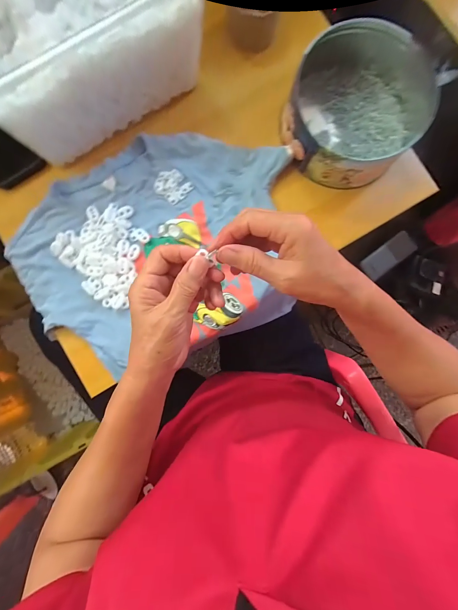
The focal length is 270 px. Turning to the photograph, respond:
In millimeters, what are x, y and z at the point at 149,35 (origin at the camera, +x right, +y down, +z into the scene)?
(-89, -304, 300)

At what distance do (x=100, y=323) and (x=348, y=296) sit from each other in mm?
317

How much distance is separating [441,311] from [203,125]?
0.624 meters

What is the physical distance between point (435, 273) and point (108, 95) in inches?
26.10

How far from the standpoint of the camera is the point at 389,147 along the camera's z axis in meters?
0.397

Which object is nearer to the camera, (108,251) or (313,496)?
(313,496)

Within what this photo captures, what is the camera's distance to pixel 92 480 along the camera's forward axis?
267 mm

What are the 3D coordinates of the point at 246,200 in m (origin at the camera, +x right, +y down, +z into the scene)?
(0.025, -0.154, 0.391)

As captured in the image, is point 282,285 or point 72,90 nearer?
point 282,285

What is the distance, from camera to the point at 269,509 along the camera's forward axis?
180mm

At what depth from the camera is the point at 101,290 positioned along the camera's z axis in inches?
14.64

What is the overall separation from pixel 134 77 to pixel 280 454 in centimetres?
45.2

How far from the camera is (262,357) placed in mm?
502

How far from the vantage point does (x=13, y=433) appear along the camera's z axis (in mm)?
731

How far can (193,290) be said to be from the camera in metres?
0.240

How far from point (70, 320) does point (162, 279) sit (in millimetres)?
191

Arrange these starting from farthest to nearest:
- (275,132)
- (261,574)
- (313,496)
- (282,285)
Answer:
(275,132), (282,285), (313,496), (261,574)

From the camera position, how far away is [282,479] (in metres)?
0.198

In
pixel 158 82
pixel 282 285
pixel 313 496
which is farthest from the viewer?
pixel 158 82

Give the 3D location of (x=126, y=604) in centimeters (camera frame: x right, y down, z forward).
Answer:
(-5.9, 17.5, 15.6)

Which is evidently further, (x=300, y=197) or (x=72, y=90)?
(x=300, y=197)

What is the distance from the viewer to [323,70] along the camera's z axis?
409 mm

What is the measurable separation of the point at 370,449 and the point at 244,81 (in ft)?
1.638
